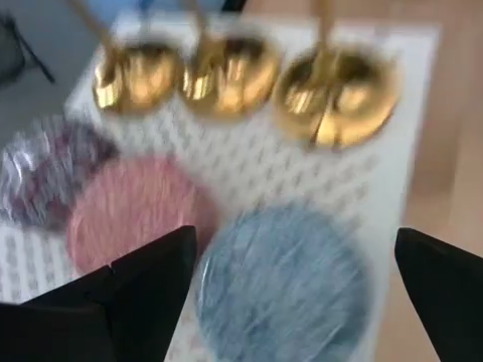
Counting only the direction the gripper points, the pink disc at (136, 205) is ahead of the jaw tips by 2.7 centimetres.
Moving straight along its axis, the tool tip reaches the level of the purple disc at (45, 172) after 5.1 centimetres.
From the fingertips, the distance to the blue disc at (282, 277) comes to 1.3 centimetres.
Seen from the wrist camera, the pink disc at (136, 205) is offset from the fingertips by 6.4 centimetres left.
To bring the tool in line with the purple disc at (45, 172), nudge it left.
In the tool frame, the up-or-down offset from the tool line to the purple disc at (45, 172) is 0.8 centimetres up.
